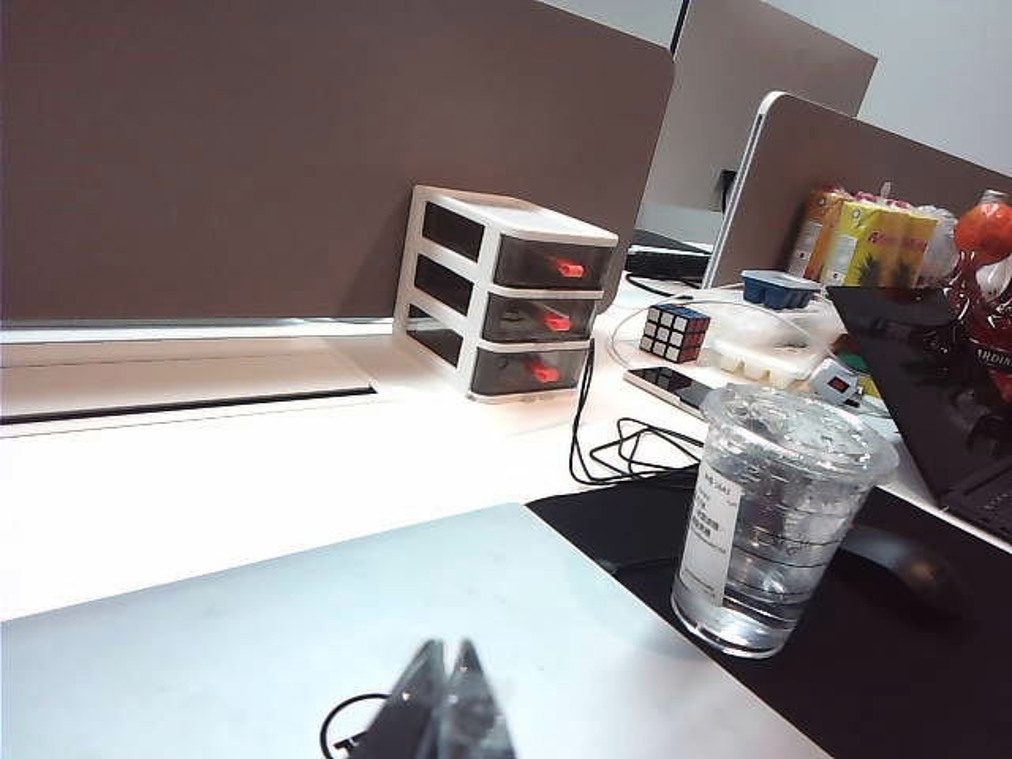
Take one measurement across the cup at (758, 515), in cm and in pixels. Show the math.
Real size: about 7.5 cm
Endpoints: (697, 477), (830, 560)
Size in the image = sqrt((830 - 697)^2 + (560 - 477)^2) = 157 px
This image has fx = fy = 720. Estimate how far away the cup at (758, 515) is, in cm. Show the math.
Distance from the camera = focal length * real size / size in the image = 720 * 7.5 / 157 = 34.4 cm
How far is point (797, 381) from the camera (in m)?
0.854
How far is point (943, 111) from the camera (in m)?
1.738
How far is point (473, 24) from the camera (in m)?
0.642
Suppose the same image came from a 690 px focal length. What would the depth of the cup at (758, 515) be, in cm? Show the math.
Distance from the camera = focal length * real size / size in the image = 690 * 7.5 / 157 = 33.0 cm
